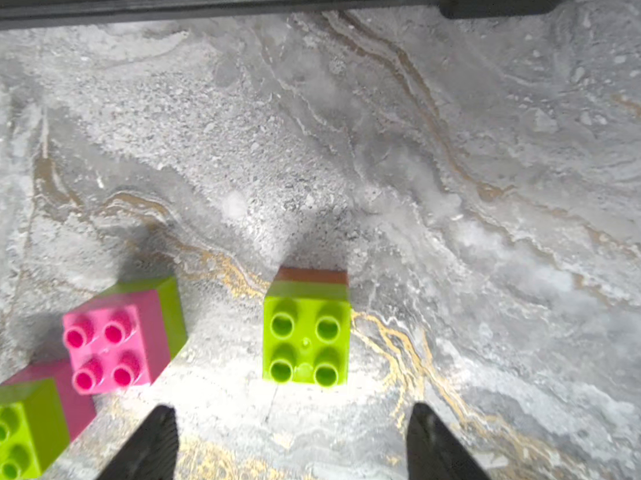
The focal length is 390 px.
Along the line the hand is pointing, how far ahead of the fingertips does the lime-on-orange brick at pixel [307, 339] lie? 4.4cm
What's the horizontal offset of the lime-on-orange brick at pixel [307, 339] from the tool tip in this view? right: 0.4cm
